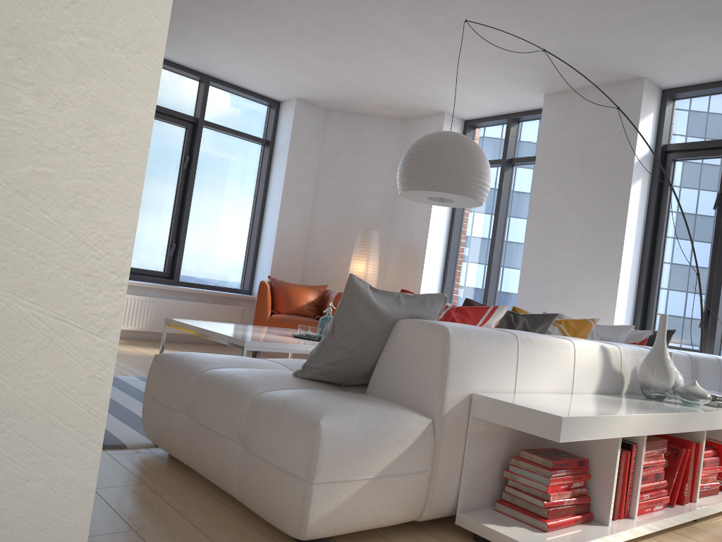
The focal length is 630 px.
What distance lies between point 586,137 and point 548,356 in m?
3.82

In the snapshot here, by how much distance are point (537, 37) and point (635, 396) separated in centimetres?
318

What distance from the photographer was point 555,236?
5.86 meters

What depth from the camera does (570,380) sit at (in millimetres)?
2633

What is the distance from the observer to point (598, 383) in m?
2.79

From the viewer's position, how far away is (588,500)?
229cm

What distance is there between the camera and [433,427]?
2.14m

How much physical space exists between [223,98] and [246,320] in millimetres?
2610

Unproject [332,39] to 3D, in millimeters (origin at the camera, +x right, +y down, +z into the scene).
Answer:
(-254, -2057, 5552)

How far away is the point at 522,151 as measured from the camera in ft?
22.4

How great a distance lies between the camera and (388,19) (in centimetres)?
500

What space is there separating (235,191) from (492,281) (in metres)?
3.20

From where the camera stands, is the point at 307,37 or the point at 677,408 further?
the point at 307,37

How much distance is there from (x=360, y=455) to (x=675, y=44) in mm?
4344

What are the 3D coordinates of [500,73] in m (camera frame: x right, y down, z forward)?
(1.29, -1.83, 5.77)

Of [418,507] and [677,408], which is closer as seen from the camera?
[418,507]

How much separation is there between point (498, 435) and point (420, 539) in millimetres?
471

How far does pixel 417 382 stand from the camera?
2.21 m

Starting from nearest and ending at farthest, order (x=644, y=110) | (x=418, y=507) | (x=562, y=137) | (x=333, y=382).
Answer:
(x=418, y=507)
(x=333, y=382)
(x=644, y=110)
(x=562, y=137)

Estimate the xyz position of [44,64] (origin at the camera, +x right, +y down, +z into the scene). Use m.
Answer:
(-0.15, -0.10, 0.29)

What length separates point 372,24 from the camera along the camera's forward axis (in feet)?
16.8

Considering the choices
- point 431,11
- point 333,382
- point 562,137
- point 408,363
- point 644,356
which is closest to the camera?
point 408,363

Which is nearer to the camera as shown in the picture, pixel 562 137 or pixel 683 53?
pixel 683 53
